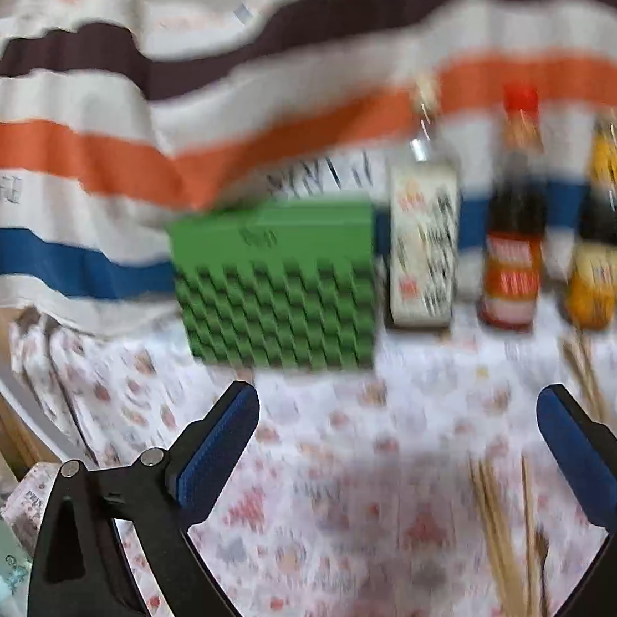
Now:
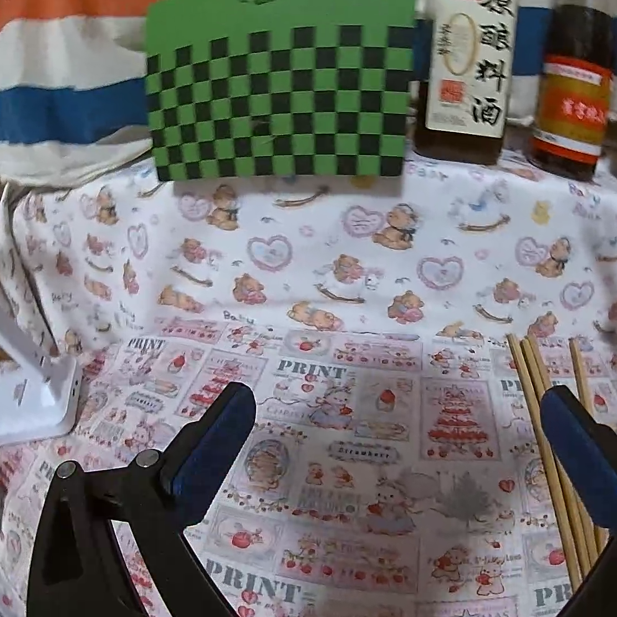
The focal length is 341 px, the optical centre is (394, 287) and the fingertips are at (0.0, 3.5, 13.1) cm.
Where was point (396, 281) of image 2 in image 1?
[376, 429]
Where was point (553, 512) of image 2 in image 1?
[494, 580]
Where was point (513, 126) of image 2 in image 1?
[463, 298]
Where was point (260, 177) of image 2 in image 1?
[271, 361]
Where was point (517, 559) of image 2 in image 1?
[467, 613]
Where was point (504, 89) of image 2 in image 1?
[449, 277]
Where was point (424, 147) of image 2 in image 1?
[391, 328]
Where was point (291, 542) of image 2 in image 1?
[310, 605]
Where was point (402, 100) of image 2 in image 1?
[366, 313]
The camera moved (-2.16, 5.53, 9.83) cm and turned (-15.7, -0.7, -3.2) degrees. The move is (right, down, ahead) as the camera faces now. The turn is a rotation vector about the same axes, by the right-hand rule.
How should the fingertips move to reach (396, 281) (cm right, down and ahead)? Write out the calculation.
Match in image 1: (376, 429)
Lens distortion: too large to triangulate
Depth ≈ 27.0 cm
Right of the camera = (x − centre x) × depth / focal length = (396 − 394) × 27.0 / 341 = 0.2 cm
Down from the camera = (y − centre y) × depth / focal length = (281 − 287) × 27.0 / 341 = -0.5 cm
Offset = (right, down, depth) − fingertips = (0.2, -0.5, 27.0) − (0.0, 3.5, 13.1) = (0.2, -4.0, 13.9) cm
Between the fingers? no
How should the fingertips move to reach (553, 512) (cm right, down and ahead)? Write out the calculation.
Match in image 1: (494, 580)
Lens distortion: too large to triangulate
Depth ≈ 15.8 cm
Right of the camera ≈ 9.7 cm
Down from the camera ≈ 13.7 cm
Offset = (right, down, depth) − fingertips = (9.7, 13.7, 15.8) − (0.0, 3.5, 13.1) = (9.7, 10.2, 2.7) cm
Between the fingers? no
